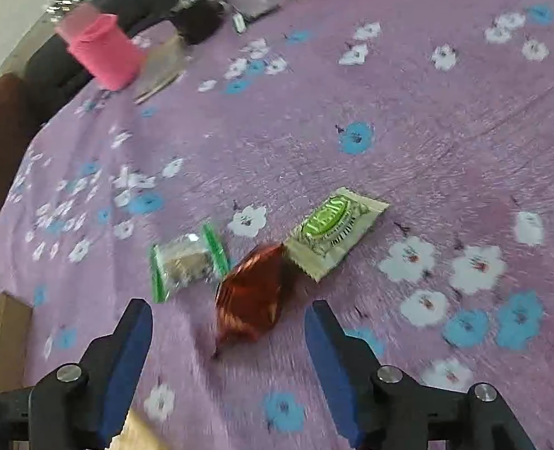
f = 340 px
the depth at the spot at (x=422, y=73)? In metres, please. roughly 0.202 m
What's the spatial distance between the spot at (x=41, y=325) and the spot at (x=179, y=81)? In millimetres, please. roughly 310 mm
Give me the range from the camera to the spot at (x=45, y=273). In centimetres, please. roughly 31.0 cm
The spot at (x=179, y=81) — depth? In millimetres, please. roughly 363 mm
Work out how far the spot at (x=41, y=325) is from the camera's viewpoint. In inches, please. roughly 10.7 in
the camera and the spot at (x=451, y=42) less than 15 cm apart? no
